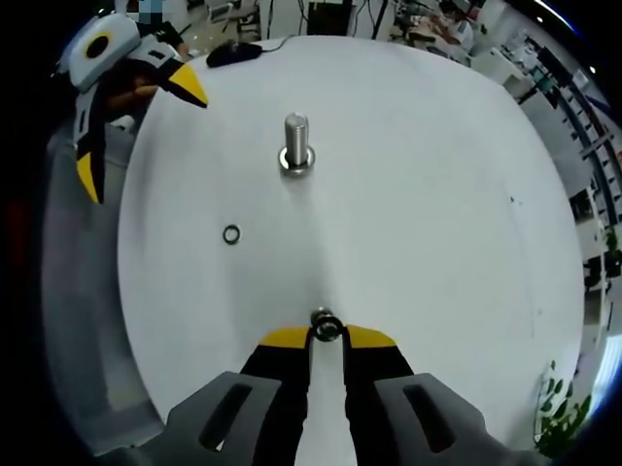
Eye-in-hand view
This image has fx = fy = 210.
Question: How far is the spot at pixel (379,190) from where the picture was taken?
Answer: 204 mm

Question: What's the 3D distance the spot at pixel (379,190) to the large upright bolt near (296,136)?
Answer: 103 mm

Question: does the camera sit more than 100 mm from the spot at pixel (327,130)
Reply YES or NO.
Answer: YES

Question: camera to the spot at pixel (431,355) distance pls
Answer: 164 mm

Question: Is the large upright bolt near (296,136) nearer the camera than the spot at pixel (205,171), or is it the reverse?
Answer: the large upright bolt near (296,136)

